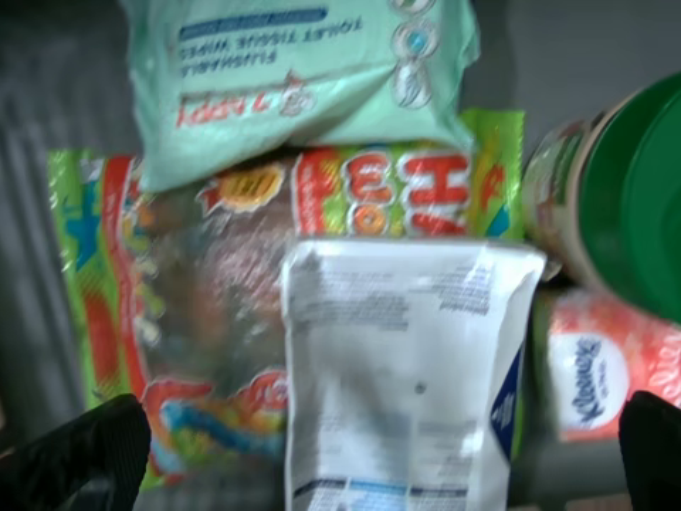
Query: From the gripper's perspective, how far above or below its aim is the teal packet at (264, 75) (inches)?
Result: 2.4 inches up relative to the gripper axis.
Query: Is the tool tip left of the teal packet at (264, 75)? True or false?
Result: false
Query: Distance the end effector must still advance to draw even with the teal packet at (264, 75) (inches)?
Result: The teal packet at (264, 75) is 3.2 inches ahead.
